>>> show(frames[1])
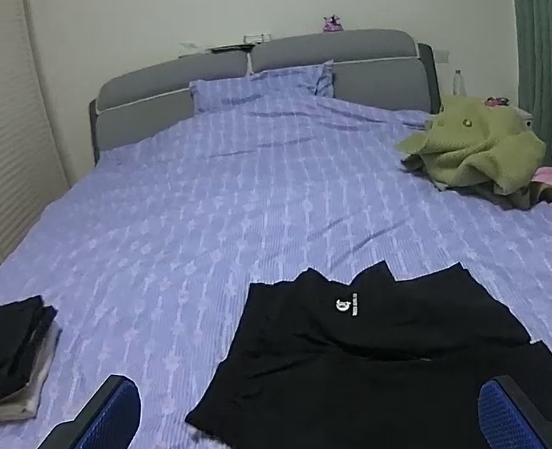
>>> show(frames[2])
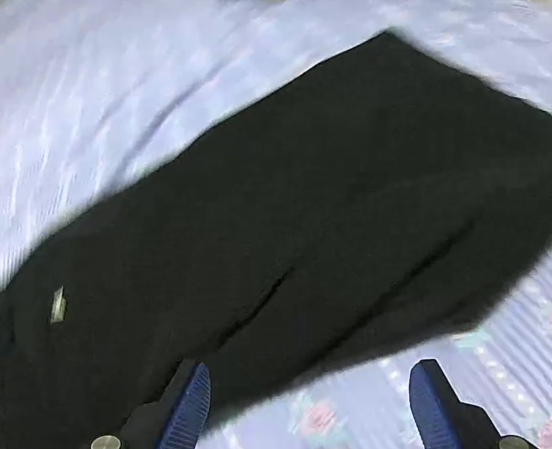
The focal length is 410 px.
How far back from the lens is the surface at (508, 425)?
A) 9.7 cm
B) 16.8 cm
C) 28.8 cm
B) 16.8 cm
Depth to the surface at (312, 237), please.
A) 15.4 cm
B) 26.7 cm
B) 26.7 cm
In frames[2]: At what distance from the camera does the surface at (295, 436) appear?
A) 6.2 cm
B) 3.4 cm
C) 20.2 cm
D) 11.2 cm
C) 20.2 cm
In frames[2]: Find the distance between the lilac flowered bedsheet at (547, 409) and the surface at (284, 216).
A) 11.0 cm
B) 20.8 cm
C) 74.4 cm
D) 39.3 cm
B) 20.8 cm
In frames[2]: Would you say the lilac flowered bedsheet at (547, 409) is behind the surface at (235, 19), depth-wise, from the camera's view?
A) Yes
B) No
B) No
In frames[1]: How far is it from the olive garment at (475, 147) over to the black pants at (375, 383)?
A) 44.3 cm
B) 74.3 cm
B) 74.3 cm
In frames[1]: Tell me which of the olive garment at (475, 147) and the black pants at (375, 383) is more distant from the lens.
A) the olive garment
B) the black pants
A) the olive garment
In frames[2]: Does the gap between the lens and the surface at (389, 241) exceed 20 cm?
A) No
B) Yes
B) Yes
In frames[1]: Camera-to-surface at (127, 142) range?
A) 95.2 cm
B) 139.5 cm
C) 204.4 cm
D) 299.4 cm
C) 204.4 cm
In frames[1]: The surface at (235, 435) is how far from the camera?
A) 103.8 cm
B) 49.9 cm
B) 49.9 cm
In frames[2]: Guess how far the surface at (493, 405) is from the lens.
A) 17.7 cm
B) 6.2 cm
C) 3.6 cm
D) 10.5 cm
A) 17.7 cm
